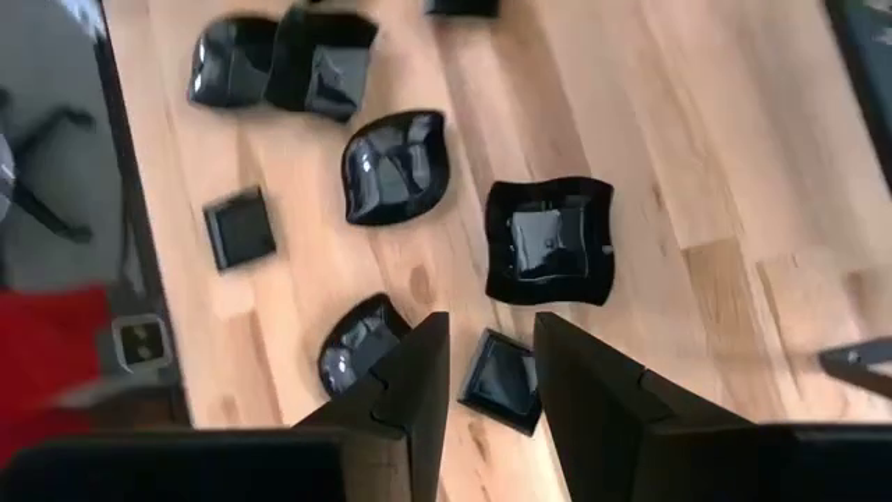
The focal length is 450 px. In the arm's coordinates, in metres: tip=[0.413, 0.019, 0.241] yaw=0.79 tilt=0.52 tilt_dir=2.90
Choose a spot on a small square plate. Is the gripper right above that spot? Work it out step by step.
Small square plate: pixel (501, 375)
Where the gripper would land: (557, 299)
Offset right in the image ≈ -0.046 m
Offset up in the image ≈ -0.059 m
Image right, in the arm's axes = (cos(yaw), sin(yaw)) = (cos(0.79), sin(0.79)) = (0.704, 0.710)
Image up, in the arm's axes = (-sin(yaw), cos(yaw)) = (-0.710, 0.704)
Move = offset right * image right + offset up * image up = -0.046 * (0.704, 0.710) + (-0.059) * (-0.710, 0.704) = (0.010, -0.074) m
Goal = tip + move = (0.413, 0.019) + (0.010, -0.074) = (0.423, -0.055) m
Length of the move = sqrt(0.010^2 + (-0.074)^2) = 0.075 m
Lined up (within 0.02 m)? 0.075 >= 0.02, so no
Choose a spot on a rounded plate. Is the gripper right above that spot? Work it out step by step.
Rounded plate: pixel (360, 346)
Where the gripper would land: (557, 299)
Offset right in the image ≈ -0.153 m
Offset up in the image ≈ -0.037 m
Image right, in the arm's axes = (cos(yaw), sin(yaw)) = (cos(0.79), sin(0.79)) = (0.704, 0.710)
Image up, in the arm's axes = (-sin(yaw), cos(yaw)) = (-0.710, 0.704)
Move = offset right * image right + offset up * image up = -0.153 * (0.704, 0.710) + (-0.037) * (-0.710, 0.704) = (-0.081, -0.135) m
Goal = tip + move = (0.413, 0.019) + (-0.081, -0.135) = (0.332, -0.116) m
Length of the move = sqrt((-0.081)^2 + (-0.135)^2) = 0.157 m
Lined up (within 0.02 m)? 0.157 >= 0.02, so no
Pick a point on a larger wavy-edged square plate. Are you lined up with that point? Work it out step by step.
Larger wavy-edged square plate: pixel (549, 240)
Where the gripper would land: (557, 299)
Offset right in the image ≈ -0.005 m
Offset up in the image ≈ 0.043 m
Image right, in the arm's axes = (cos(yaw), sin(yaw)) = (cos(0.79), sin(0.79)) = (0.704, 0.710)
Image up, in the arm's axes = (-sin(yaw), cos(yaw)) = (-0.710, 0.704)
Move = offset right * image right + offset up * image up = -0.005 * (0.704, 0.710) + 0.043 * (-0.710, 0.704) = (-0.034, 0.027) m
Goal = tip + move = (0.413, 0.019) + (-0.034, 0.027) = (0.379, 0.046) m
Length of the move = sqrt((-0.034)^2 + 0.027^2) = 0.043 m
Lined up (within 0.02 m)? 0.043 >= 0.02, so no
